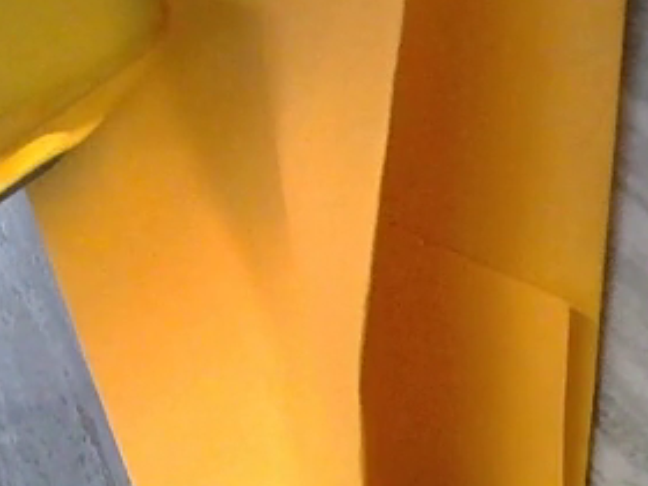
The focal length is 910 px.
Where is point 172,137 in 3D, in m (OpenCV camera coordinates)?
(-0.021, -0.015, 0.127)

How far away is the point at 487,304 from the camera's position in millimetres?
83

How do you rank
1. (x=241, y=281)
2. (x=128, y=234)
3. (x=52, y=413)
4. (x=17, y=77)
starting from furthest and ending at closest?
(x=52, y=413), (x=128, y=234), (x=241, y=281), (x=17, y=77)

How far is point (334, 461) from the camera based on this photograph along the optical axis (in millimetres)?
105

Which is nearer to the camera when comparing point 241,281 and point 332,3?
point 332,3

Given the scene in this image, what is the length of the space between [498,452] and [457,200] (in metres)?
0.024

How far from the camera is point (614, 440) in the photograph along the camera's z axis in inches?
2.98

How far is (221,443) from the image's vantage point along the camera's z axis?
129 mm

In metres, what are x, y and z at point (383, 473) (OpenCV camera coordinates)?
(0.006, 0.024, 0.095)

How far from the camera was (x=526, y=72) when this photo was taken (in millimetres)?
77

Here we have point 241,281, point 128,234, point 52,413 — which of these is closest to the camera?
point 241,281

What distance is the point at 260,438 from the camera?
0.394 ft

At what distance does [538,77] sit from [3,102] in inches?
1.87

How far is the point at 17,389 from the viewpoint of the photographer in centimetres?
21.6

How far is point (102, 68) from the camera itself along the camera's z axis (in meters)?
0.088

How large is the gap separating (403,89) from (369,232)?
1.6 centimetres

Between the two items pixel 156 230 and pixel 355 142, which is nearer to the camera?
pixel 355 142

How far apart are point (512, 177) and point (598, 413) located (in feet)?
0.071

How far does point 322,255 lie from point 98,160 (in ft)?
0.181

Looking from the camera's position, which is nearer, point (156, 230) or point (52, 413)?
point (156, 230)

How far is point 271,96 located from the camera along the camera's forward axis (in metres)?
0.109

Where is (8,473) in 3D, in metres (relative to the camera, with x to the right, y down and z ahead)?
(-0.079, 0.058, 0.231)

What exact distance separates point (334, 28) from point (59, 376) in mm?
120
